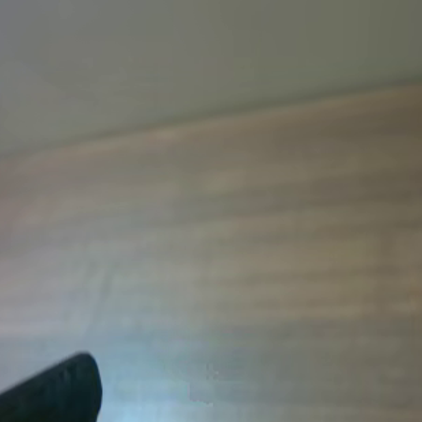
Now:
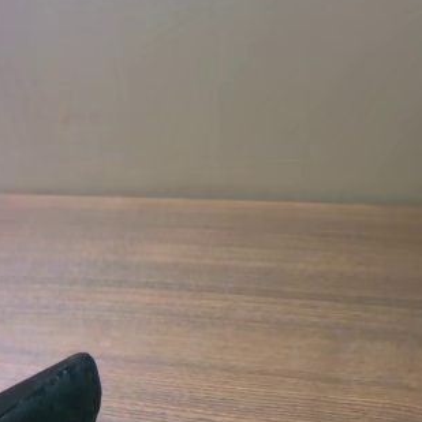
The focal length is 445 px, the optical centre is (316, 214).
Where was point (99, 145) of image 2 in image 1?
[134, 87]
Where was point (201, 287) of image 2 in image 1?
[267, 208]
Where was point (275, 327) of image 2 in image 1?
[335, 233]
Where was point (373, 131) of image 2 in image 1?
[385, 18]
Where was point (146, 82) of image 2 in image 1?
[158, 20]
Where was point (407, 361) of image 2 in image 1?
out of view
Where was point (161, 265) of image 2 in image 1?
[229, 193]
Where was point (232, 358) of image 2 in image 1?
[309, 266]
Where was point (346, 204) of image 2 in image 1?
[370, 92]
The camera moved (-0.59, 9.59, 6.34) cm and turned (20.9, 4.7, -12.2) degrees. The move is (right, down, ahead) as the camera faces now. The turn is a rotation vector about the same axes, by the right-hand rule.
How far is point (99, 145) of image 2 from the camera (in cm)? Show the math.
In image 1: (134, 87)
Lens distortion: small
Without the rotation = (134, 87) rotated by (-20.9, -4.7, 12.2) degrees = (114, 211)
Shift in y = 211 - 145 = 66 px
Pixels from centre = 211 - 214 = -3 px
Depth = (focal length * move down - pixels from centre * move ahead) / shift = (445 * 9.59 - (-3) * 6.34) / 66 = (4267.55 - (-19.02)) / 66 = 4286.57 / 66 = 64.9 cm
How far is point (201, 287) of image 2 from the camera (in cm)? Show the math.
In image 1: (267, 208)
Lens distortion: small
Without the rotation = (267, 208) rotated by (-20.9, -4.7, 12.2) degrees = (210, 361)
Shift in y = 361 - 287 = 74 px
Pixels from centre = 361 - 214 = 147 px
Depth = (focal length * move down - pixels from centre * move ahead) / shift = (445 * 9.59 - 147 * 6.34) / 74 = (4267.55 - 931.98) / 74 = 3335.57 / 74 = 45.1 cm
